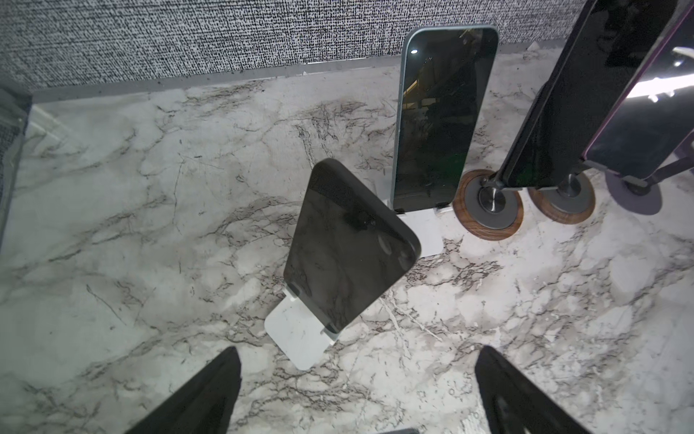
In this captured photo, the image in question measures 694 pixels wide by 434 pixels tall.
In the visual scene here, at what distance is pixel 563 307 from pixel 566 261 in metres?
0.057

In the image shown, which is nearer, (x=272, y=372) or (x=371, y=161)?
(x=272, y=372)

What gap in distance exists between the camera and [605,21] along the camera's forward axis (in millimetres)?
172

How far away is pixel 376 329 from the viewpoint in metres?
0.266

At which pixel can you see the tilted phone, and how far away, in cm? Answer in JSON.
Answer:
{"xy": [349, 244], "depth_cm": 14.3}

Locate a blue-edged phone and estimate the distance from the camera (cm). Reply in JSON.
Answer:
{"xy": [439, 120], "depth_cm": 20.1}

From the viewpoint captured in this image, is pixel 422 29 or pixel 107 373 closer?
pixel 422 29

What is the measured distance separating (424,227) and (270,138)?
0.231 m

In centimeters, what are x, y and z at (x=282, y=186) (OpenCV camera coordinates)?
(-9.5, -4.2, 30.8)

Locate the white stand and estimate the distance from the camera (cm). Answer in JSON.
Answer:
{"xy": [296, 338], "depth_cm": 25.0}

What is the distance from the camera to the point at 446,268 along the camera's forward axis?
0.293 meters

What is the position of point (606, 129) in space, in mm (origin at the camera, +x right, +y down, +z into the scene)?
(261, -91, 254)

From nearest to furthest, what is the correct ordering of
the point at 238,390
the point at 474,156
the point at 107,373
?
the point at 238,390
the point at 107,373
the point at 474,156

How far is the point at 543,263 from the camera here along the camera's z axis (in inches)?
12.02

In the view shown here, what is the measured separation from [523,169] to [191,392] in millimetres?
288

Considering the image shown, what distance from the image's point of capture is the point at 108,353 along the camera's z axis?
0.784ft

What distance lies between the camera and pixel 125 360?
238mm

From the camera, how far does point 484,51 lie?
0.175m

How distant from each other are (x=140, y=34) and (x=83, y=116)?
0.125 meters

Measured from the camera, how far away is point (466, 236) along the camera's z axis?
12.13 inches
